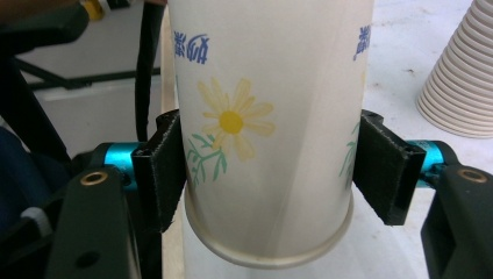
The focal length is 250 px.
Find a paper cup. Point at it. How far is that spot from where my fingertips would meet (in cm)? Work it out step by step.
Where the fingertips would meet: pixel (266, 153), depth ≈ 11.2 cm
Paper cup: pixel (271, 56), depth ≈ 6.4 cm
Ahead = object depth - fingertip depth = 6.4 - 11.2 = -4.8 cm
Right of the fingertips ≈ -0.2 cm
Down from the fingertips ≈ -2.7 cm
Distance = √(ahead² + right² + down²) = √((-4.8)² + (-0.2)² + (-2.7)²) = 5.5 cm
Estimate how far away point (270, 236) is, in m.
0.084
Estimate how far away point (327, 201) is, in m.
0.084
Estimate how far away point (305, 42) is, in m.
0.062
